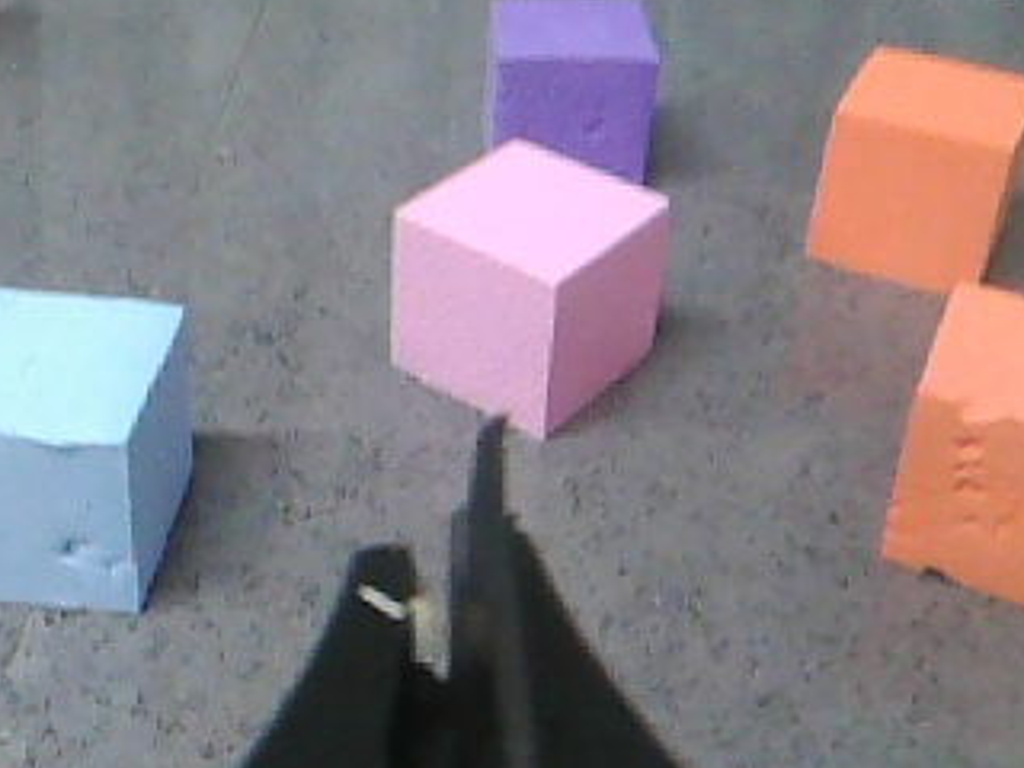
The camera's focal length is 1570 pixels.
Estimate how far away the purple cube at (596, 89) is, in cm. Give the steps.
Physical size ≈ 6.0 cm
Edges: (491, 89), (654, 89)
Size in the image = 654 - 491 = 163 px
Depth = focal length × physical size / size in the image = 1570 × 6.0 / 163 = 57.8 cm
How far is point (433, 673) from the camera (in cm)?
9.8
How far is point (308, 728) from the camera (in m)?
0.087
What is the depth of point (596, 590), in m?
0.422
